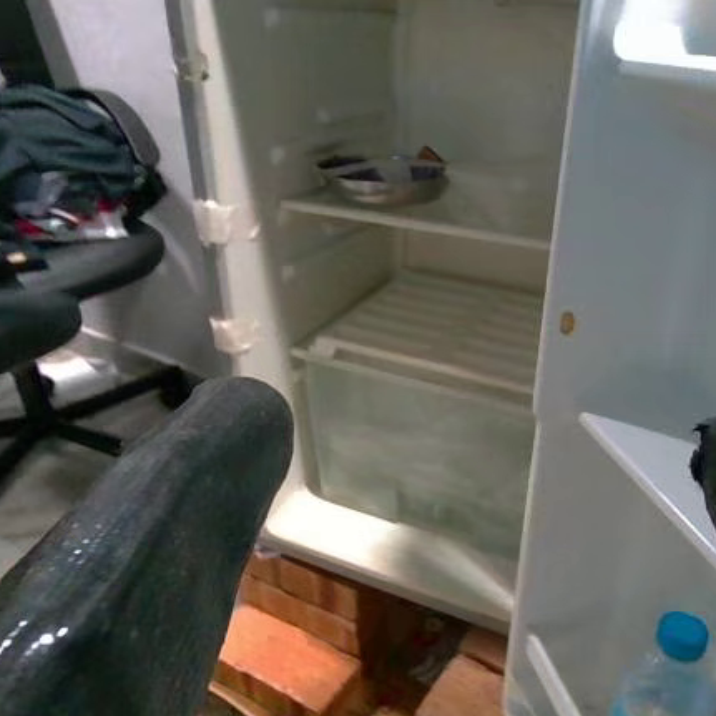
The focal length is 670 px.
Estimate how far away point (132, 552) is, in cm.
6.1
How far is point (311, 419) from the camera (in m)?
0.867
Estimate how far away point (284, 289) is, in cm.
78.2
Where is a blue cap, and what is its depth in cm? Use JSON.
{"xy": [681, 635], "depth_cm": 44.0}
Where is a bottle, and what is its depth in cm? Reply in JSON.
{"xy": [666, 705], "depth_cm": 46.3}
